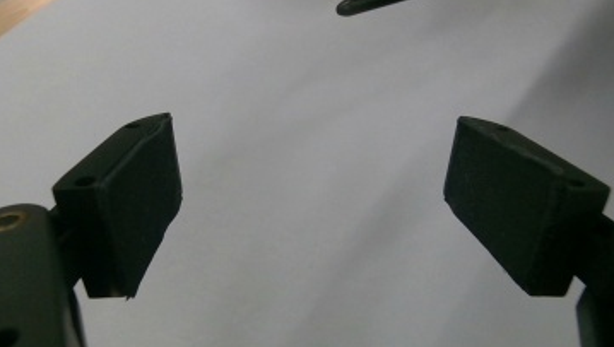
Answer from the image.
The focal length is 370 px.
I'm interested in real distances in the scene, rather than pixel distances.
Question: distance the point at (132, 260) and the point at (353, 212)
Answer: 13.6 centimeters

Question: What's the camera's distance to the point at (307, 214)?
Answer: 20.3 centimeters

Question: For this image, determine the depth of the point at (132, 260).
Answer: 7.9 centimeters

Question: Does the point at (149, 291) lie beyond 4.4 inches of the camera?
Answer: yes

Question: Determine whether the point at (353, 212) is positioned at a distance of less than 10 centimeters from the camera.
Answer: no

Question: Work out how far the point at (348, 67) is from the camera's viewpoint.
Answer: 24.7 centimeters

